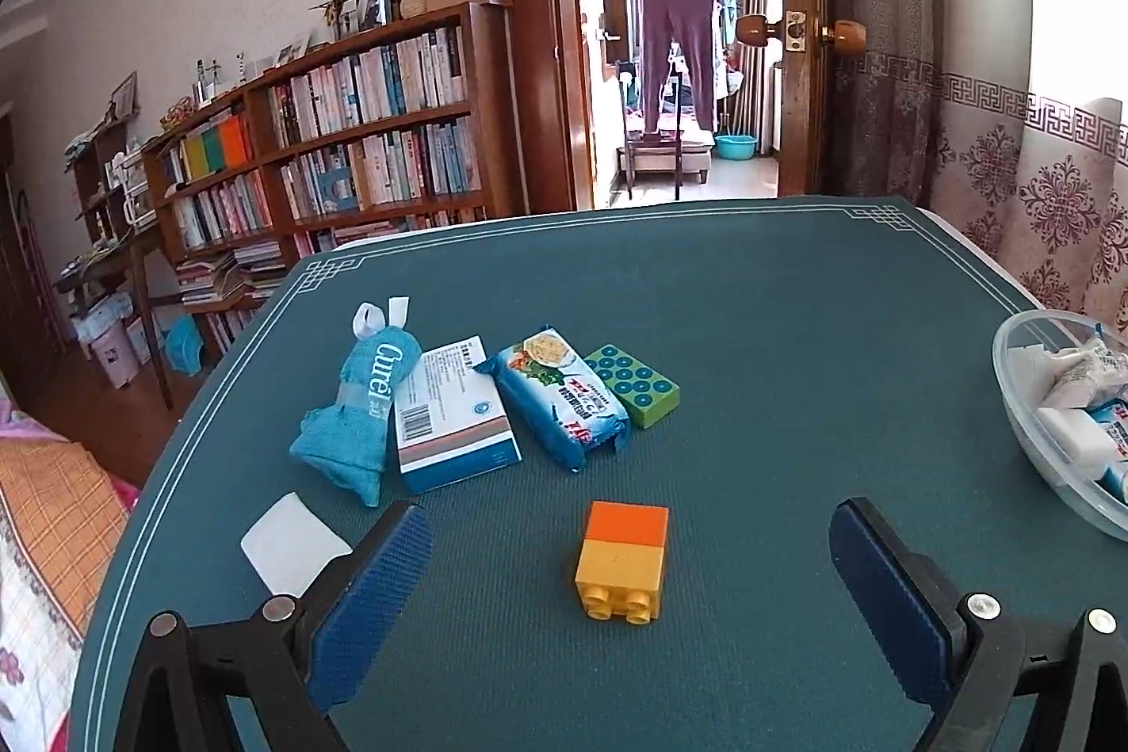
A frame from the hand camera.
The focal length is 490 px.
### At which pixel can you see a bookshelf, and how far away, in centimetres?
(353, 146), 111.7 cm

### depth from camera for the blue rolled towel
Roughly 23.2 cm.

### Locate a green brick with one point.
(640, 383)

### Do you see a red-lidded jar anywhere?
No.

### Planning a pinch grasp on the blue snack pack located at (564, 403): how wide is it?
Roughly 4.6 cm.

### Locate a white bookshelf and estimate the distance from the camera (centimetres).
No white bookshelf visible.

